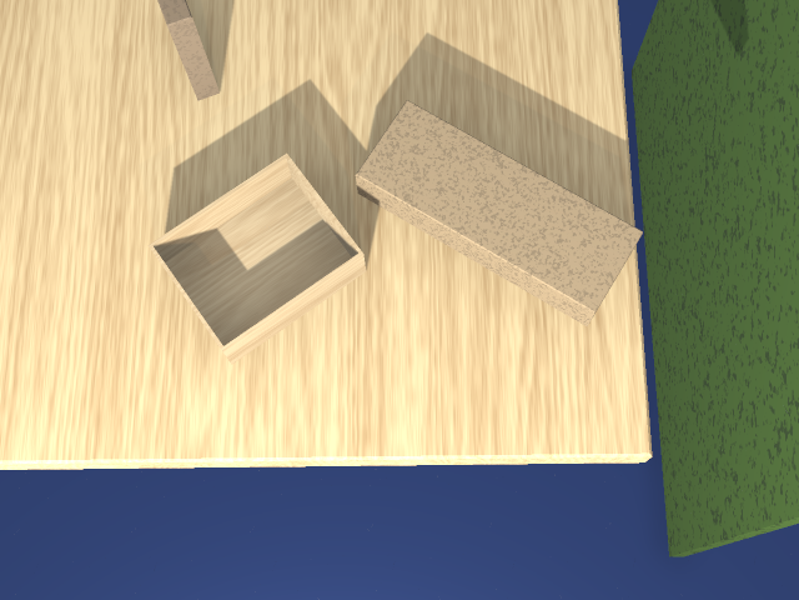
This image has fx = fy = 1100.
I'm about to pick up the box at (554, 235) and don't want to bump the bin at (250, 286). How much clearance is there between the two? 1 in
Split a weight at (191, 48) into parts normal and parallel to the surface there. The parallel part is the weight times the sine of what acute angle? 90°
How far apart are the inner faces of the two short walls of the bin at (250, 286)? 4 in
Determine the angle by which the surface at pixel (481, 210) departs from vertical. 90°
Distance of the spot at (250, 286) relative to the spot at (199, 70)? 6 in
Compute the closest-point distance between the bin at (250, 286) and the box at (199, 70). 3 in
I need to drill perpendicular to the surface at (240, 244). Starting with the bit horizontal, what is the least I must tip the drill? 90°
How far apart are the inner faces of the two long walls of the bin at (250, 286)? 3 in
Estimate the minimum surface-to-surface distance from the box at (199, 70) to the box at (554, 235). 5 in
